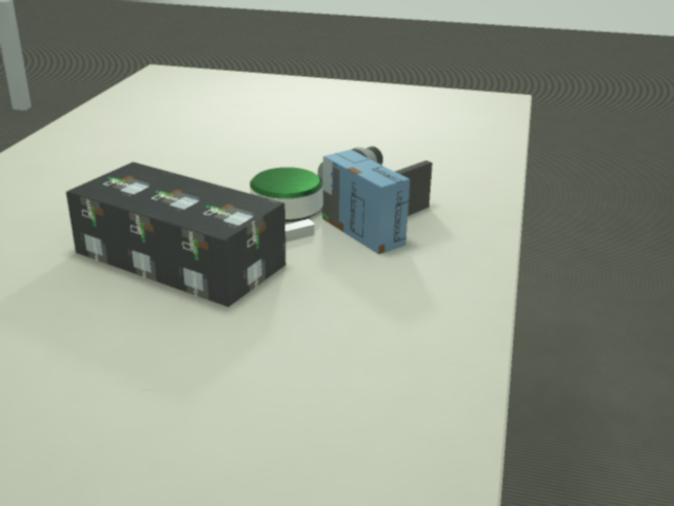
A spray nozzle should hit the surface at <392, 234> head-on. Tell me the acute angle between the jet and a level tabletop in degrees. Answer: 0 deg
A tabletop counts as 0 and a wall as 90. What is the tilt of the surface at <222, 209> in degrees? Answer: 0 deg
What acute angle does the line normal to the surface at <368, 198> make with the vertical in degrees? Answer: 90 deg
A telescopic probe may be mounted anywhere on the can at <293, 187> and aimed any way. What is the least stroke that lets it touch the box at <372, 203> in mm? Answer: 11 millimetres
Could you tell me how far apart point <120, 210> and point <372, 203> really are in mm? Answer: 250 millimetres
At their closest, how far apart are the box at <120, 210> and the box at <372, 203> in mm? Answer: 91 millimetres
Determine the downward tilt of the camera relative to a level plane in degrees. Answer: 28 deg
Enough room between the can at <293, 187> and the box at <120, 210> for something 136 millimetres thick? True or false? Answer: false
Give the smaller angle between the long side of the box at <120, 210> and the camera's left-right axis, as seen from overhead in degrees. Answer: 31 deg
